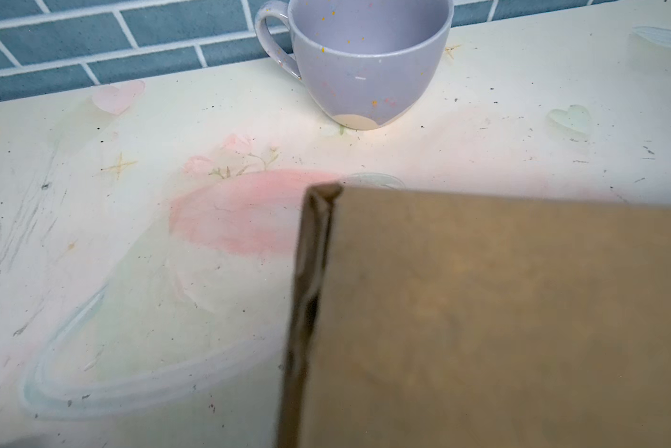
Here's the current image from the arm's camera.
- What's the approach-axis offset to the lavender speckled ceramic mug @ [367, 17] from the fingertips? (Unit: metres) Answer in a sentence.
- In the pointing direction, the distance still to close between the jaws and the lavender speckled ceramic mug @ [367, 17] is 0.269 m.
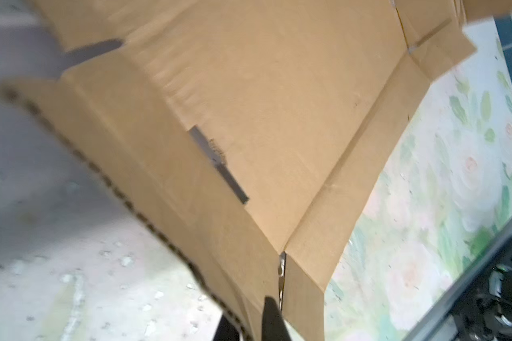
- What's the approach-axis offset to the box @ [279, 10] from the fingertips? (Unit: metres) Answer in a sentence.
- In the pointing direction, the distance still to close between the jaws and the box @ [279, 10] is 0.197 m.
